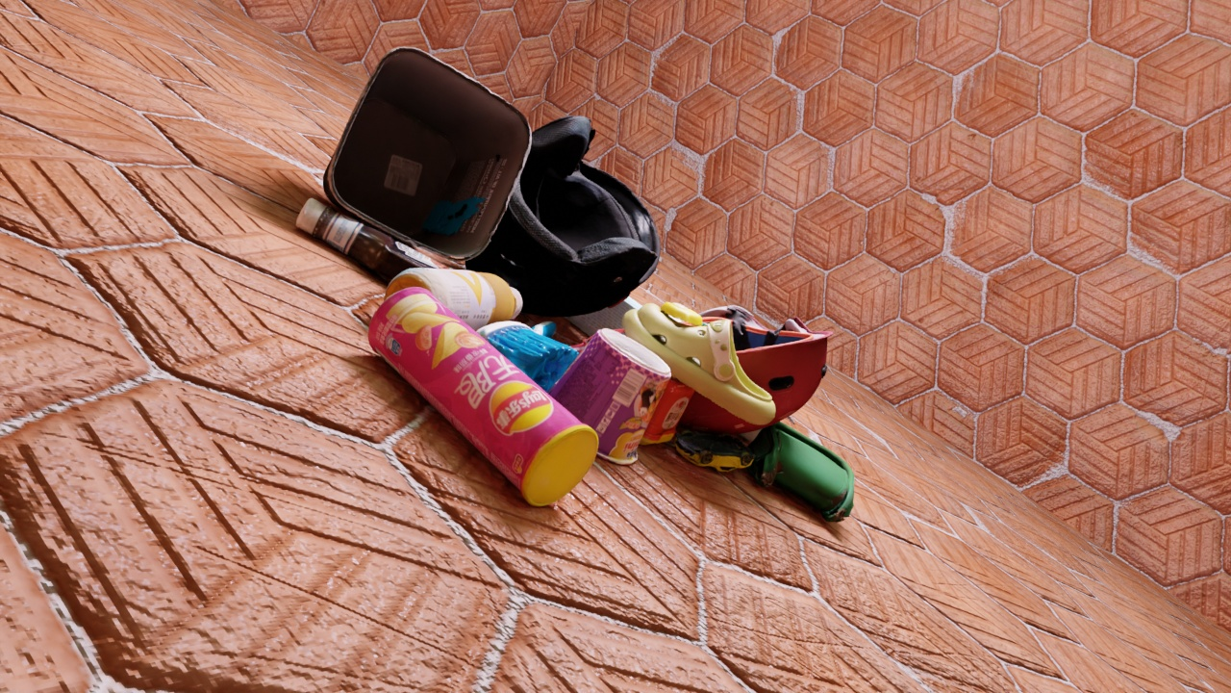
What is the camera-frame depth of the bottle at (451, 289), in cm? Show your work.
Edge pixels: (399, 272), (518, 315)
Actual size across the view ≈ 12.7 cm
Size in pixels = sqrt((518 - 399)^2 + (315 - 272)^2) = 127 px
Focal length ≈ 880 px
Distance = focal length * actual size / size in pixels = 880 * 12.7 / 127 = 88.0 cm
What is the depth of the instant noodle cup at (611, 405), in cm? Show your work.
Edge pixels: (663, 360), (598, 456)
Actual size across the view ≈ 11.3 cm
Size in pixels = sqrt((663 - 598)^2 + (456 - 360)^2) = 116 px
Distance = focal length * actual size / size in pixels = 880 * 11.3 / 116 = 85.7 cm
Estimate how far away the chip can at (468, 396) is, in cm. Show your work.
Edge pixels: (386, 296), (576, 485)
Actual size across the view ≈ 21.1 cm
Size in pixels = sqrt((576 - 386)^2 + (485 - 296)^2) = 268 px
Distance = focal length * actual size / size in pixels = 880 * 21.1 / 268 = 69.3 cm
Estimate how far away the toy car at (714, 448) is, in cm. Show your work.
Edge pixels: (674, 444), (753, 458)
Actual size across the view ≈ 9.2 cm
Size in pixels = sqrt((753 - 674)^2 + (458 - 444)^2) = 80 px
Distance = focal length * actual size / size in pixels = 880 * 9.2 / 80 = 101.2 cm
